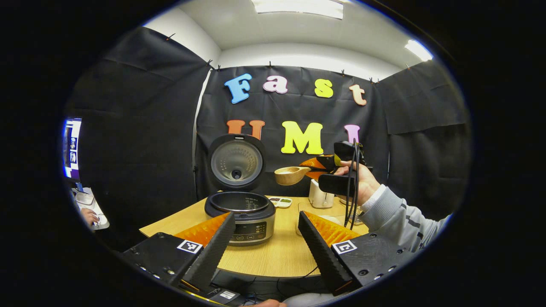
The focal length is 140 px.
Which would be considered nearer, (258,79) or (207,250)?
(207,250)

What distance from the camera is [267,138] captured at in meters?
1.063

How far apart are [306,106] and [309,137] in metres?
0.309

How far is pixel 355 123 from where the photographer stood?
3.313 ft

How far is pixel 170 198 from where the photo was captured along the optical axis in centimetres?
79.9

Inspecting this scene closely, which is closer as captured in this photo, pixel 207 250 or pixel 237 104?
pixel 207 250

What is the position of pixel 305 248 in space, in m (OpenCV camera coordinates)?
(0.104, 0.335, 0.325)

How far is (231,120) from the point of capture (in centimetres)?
106.5

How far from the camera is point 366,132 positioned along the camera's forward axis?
0.975m

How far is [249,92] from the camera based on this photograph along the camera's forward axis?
1.070m

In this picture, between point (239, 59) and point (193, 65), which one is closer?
point (193, 65)

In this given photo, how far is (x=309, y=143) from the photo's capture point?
105.3 centimetres

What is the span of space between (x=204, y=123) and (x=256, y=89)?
0.557 m

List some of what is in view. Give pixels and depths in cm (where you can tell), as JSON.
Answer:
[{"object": "wooden spoon", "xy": [291, 175]}, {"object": "grey sleeve", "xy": [394, 217]}, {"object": "wooden table", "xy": [273, 255], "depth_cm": 29.1}, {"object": "rice cooker", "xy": [241, 215], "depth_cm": 32.0}]

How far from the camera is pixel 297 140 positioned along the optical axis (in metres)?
1.058

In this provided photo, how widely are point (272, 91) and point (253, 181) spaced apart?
0.925 m

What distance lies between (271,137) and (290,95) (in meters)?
0.449

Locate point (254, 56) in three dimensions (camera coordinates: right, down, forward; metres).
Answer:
(-0.201, -1.228, 1.110)
